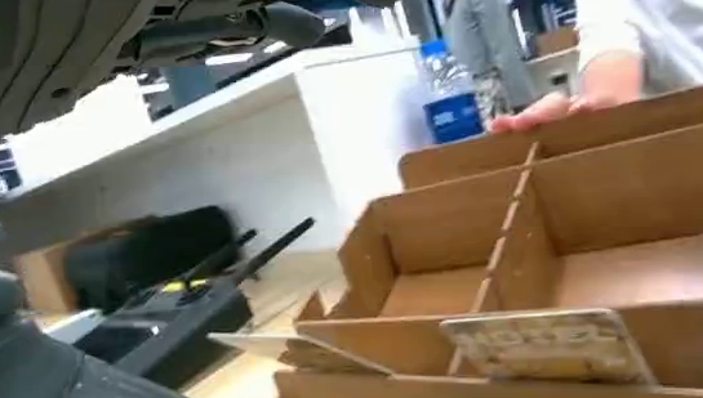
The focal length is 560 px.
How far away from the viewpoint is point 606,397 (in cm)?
16.5

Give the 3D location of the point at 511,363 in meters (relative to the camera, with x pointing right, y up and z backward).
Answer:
(0.052, -0.053, -0.178)

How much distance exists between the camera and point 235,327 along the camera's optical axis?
1.750ft

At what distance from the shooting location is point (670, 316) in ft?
0.571

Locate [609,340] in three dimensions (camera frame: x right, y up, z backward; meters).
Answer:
(0.071, -0.039, -0.151)

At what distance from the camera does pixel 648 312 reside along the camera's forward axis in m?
0.177

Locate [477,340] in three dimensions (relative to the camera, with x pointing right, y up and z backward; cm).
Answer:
(4.0, -4.4, -17.4)

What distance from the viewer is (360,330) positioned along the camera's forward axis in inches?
9.98

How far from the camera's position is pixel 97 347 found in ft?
1.813

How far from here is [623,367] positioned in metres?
0.158

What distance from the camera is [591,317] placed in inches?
5.76

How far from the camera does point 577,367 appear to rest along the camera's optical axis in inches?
6.58
